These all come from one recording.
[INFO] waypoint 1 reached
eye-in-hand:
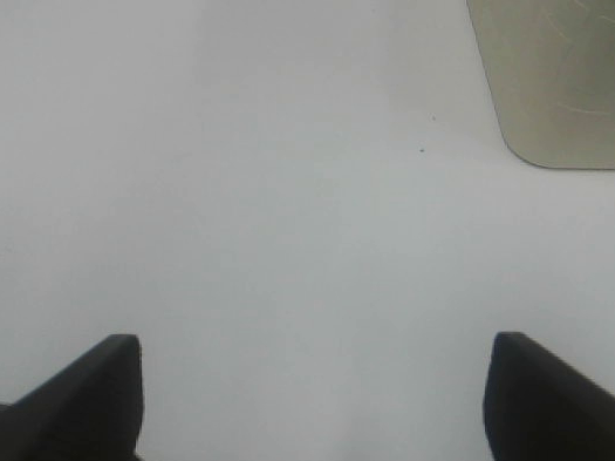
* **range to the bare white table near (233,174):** 0.414 metres
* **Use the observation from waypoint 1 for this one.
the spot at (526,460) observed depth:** 0.104 metres
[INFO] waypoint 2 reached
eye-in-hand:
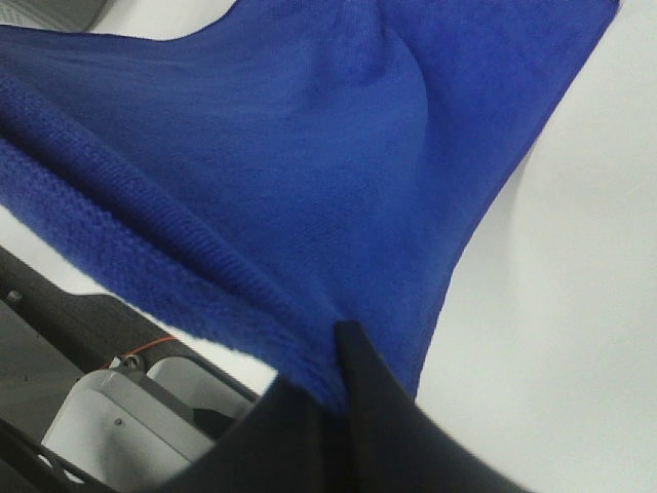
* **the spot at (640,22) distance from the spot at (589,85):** 0.060 metres
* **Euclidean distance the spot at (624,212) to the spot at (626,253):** 0.032 metres
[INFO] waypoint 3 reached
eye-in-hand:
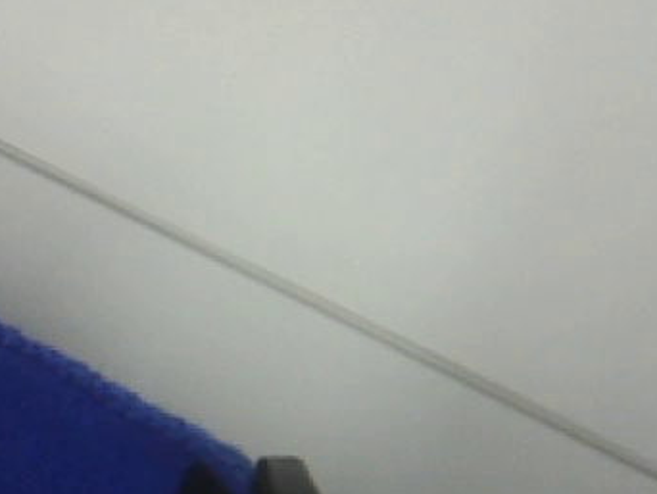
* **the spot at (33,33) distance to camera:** 0.251 metres
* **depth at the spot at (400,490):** 0.209 metres
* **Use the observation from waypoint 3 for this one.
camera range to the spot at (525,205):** 0.240 metres
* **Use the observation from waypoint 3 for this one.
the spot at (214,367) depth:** 0.217 metres
